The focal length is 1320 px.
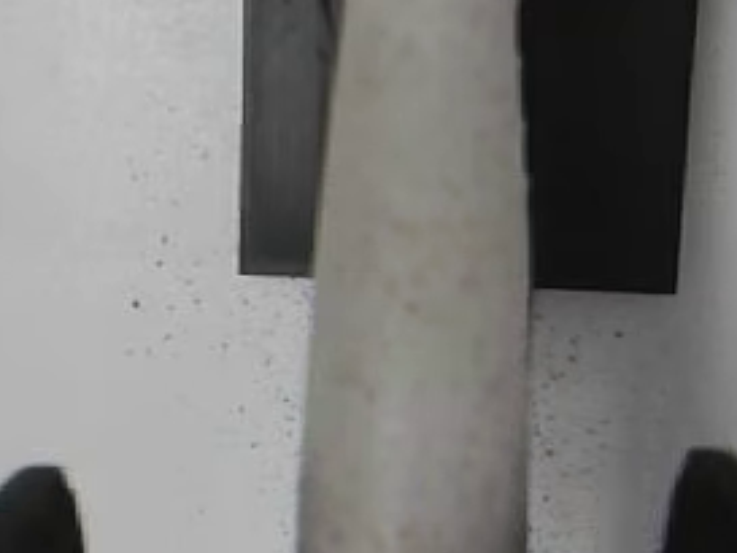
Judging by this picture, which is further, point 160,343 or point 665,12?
point 160,343

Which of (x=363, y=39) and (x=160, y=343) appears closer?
(x=363, y=39)

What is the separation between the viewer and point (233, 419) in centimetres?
24.8

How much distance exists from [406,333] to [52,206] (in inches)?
6.41

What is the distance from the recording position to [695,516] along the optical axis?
108mm

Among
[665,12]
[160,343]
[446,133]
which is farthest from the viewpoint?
[160,343]

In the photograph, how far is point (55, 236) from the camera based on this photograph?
24.5 cm

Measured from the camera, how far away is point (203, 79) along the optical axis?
238 millimetres

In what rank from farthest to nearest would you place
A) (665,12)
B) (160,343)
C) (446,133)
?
(160,343)
(665,12)
(446,133)

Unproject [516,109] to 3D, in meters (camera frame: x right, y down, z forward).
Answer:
(0.011, -0.013, 0.100)

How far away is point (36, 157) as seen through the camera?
0.243 metres

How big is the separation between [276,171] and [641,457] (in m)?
0.084

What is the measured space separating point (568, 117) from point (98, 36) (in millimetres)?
85

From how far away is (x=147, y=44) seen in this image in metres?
0.238

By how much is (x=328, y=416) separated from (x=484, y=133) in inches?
0.93

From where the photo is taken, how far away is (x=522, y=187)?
0.100 m

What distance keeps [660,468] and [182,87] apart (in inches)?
4.37

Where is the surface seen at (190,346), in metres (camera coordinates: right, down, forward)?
(-0.033, 0.013, 0.246)

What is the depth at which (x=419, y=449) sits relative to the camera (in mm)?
94

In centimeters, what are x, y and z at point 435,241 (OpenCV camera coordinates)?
(0.5, -0.3, 9.4)

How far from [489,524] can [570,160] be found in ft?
0.462

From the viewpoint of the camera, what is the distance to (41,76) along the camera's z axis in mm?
240

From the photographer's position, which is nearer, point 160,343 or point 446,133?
point 446,133
